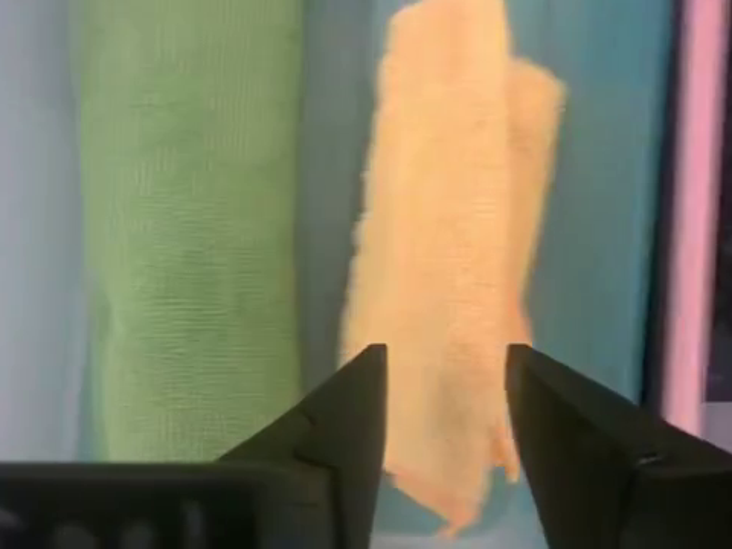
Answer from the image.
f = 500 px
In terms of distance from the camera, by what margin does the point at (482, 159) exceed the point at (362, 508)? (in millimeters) 84 mm.
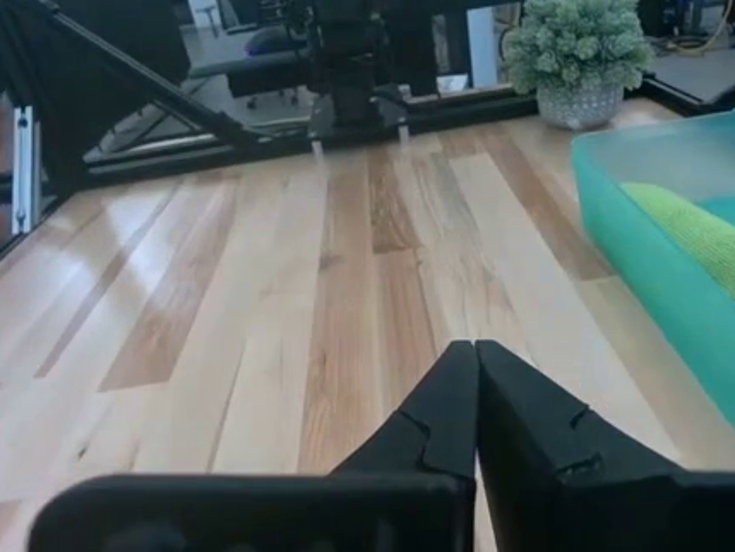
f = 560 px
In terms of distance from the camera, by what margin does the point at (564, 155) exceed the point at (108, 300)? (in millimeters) 103 mm.
